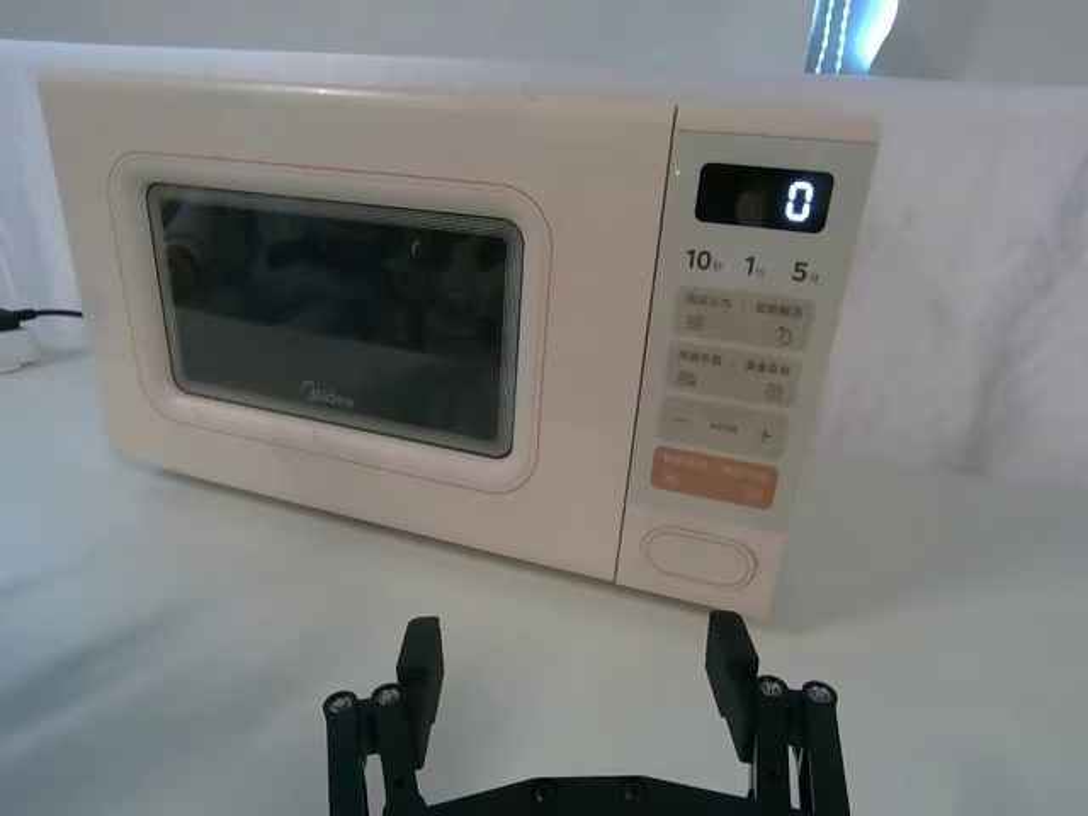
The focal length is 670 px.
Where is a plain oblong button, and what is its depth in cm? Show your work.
Location: (699, 558)
Opposite edges: (643, 545), (755, 569)
Size in the image = sqrt((755 - 643)**2 + (569 - 545)**2) = 115 px
Real size ~ 5.6 cm
Distance = focal length * real size / size in the image = 670 * 5.6 / 115 = 32.6 cm
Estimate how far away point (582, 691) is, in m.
0.31
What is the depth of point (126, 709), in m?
0.28
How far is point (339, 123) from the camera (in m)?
0.31
